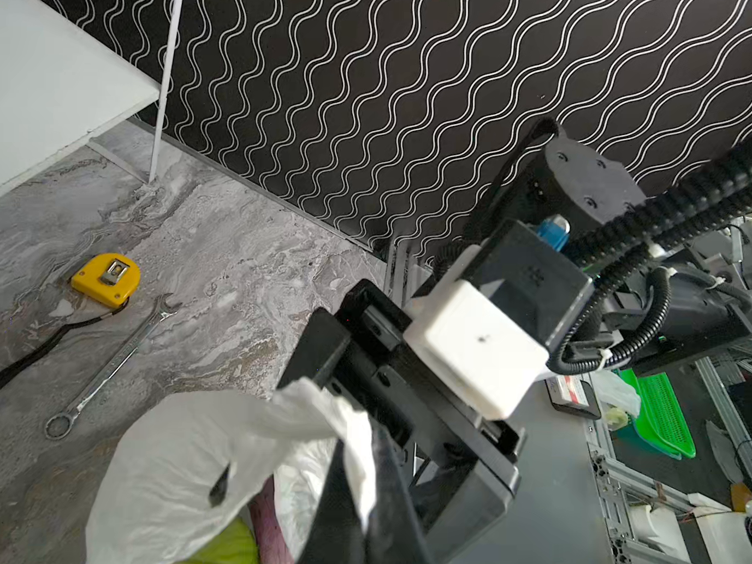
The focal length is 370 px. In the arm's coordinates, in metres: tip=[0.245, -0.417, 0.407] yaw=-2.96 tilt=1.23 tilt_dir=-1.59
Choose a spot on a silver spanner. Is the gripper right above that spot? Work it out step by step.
Silver spanner: pixel (111, 367)
Spot straight below the gripper: (167, 548)
Offset right in the picture: about -0.105 m
Offset up in the picture: about 0.145 m
Picture right, in the arm's axes = (cos(yaw), sin(yaw)) = (cos(-2.96), sin(-2.96)) = (-0.984, -0.181)
Picture up, in the arm's axes = (-sin(yaw), cos(yaw)) = (0.181, -0.984)
Move = offset right * picture right + offset up * picture up = -0.105 * (-0.984, -0.181) + 0.145 * (0.181, -0.984) = (0.130, -0.124) m
Goal = tip + move = (0.245, -0.417) + (0.130, -0.124) = (0.375, -0.541) m
Distance to move = sqrt(0.130^2 + (-0.124)^2) = 0.180 m
Lined up (within 0.02 m)? 0.180 >= 0.02, so no
